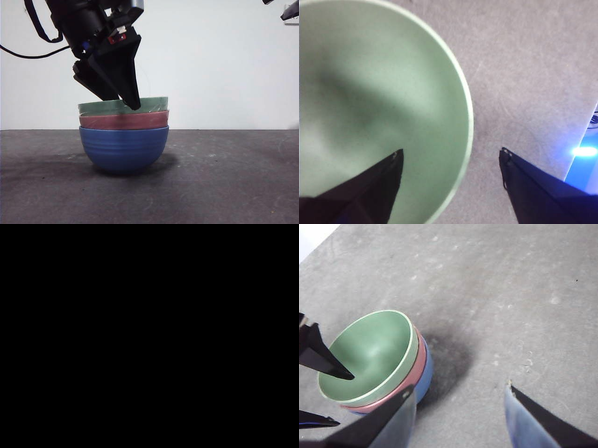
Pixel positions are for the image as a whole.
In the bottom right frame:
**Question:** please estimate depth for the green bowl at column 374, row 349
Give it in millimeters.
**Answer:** 449 millimeters

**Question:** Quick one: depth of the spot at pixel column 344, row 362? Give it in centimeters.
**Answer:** 41.5 centimeters

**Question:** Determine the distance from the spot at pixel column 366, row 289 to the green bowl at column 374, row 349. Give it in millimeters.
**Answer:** 258 millimeters

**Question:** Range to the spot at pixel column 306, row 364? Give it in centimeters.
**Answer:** 32.7 centimeters

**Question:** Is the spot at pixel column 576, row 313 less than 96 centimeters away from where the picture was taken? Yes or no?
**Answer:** Yes

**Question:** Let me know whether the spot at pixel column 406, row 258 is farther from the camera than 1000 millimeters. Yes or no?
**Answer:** No

